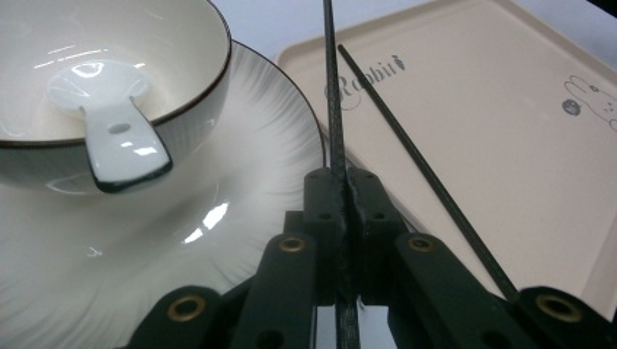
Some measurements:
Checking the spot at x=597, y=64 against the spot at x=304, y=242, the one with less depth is the spot at x=304, y=242.
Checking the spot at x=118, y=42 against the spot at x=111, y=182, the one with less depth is the spot at x=111, y=182.
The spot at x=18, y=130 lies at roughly 13 centimetres from the camera.
